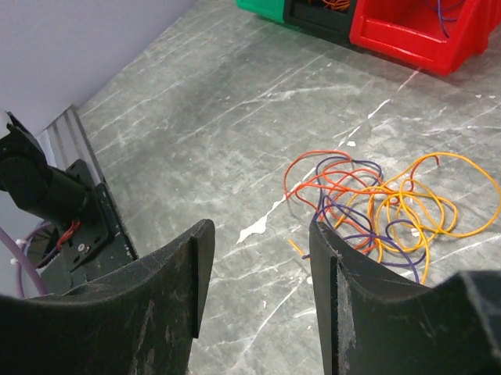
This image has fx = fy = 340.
Operator: Would it be wrong to say the red plastic bin at pixel 396,26 is in the right half of the picture?
Options: yes | no
Robot: no
Operator: Which direction, right or left, would you tug the red plastic bin at pixel 396,26 to get it farther from the middle of the image?
Options: left | right
Robot: right
